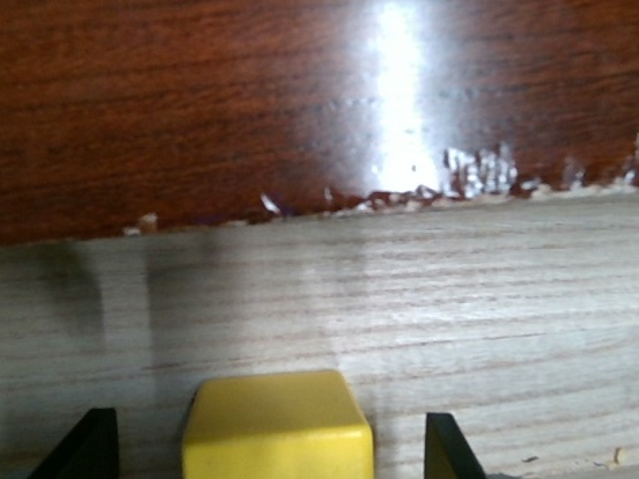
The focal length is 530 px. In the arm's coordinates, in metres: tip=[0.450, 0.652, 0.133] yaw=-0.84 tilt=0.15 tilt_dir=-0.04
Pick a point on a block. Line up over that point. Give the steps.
Block: pixel (275, 463)
Going straight down, the gripper lands at: (276, 425)
Offset right in the picture ≈ -0.001 m
Offset up in the picture ≈ 0.001 m
Picture right, in the arm's axes = (cos(yaw), sin(yaw)) = (cos(-0.84), sin(-0.84)) = (0.667, -0.745)
Picture up, in the arm's axes = (-sin(yaw), cos(yaw)) = (0.745, 0.667)
Move = offset right * picture right + offset up * picture up = -0.001 * (0.667, -0.745) + 0.001 * (0.745, 0.667) = (0.000, 0.001) m
New position = tip + move = (0.450, 0.652) + (0.000, 0.001) = (0.450, 0.653) m
Distance to move = sqrt(0.000^2 + 0.001^2) = 0.001 m
Already lined up (within 0.02 m)? 0.001 < 0.02, so yes
